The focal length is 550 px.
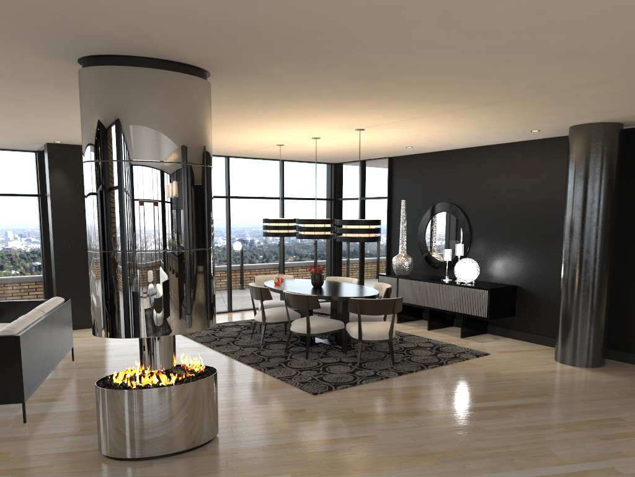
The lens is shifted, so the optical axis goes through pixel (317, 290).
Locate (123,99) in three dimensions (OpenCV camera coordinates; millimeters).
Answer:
(-1252, -1234, 3524)

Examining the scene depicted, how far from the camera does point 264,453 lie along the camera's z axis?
4.02 m

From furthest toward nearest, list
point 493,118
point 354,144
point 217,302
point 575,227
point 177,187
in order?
point 217,302
point 354,144
point 575,227
point 493,118
point 177,187

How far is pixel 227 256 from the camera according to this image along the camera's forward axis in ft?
31.8

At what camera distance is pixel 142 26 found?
296 centimetres

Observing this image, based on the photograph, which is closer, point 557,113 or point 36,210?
point 557,113

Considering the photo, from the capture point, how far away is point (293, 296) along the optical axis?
654 cm

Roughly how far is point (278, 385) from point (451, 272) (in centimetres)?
410

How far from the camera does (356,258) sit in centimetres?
1048

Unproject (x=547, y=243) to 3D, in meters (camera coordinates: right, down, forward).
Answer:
(3.04, -0.63, 7.25)

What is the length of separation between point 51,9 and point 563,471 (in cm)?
413

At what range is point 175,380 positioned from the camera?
397cm

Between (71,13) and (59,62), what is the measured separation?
1028mm

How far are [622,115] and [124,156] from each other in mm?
4832

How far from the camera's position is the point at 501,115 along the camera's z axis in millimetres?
5575

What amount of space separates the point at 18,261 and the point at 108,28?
23.1ft

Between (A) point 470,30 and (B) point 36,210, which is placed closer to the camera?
(A) point 470,30

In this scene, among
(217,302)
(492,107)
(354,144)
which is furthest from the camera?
(217,302)

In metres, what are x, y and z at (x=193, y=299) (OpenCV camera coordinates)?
(-0.88, 0.06, 3.91)

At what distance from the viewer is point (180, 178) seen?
3.74 meters

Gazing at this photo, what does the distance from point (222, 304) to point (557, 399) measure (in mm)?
6080

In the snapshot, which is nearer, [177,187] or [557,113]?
[177,187]

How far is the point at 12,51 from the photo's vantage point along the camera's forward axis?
3418 mm
